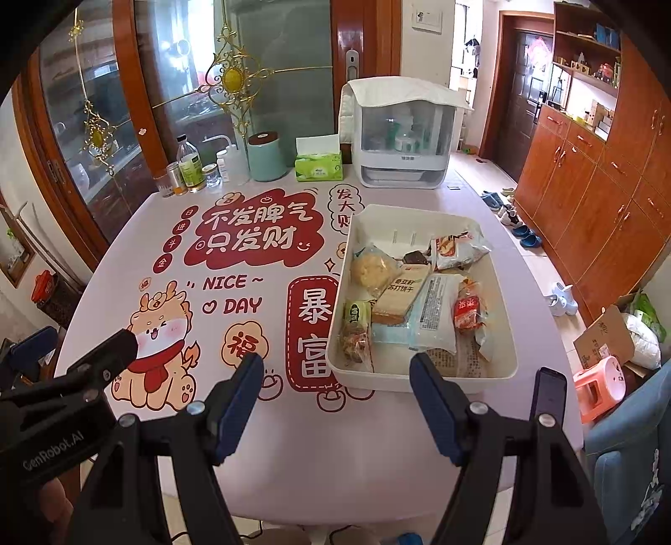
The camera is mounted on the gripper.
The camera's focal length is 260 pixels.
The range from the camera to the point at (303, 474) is 263 millimeters.
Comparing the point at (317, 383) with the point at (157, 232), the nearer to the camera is the point at (317, 383).
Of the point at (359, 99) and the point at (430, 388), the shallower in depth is the point at (430, 388).
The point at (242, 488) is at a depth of 245 millimeters.
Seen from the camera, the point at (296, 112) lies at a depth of 637 millimeters.
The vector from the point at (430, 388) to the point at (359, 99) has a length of 562 millimeters.
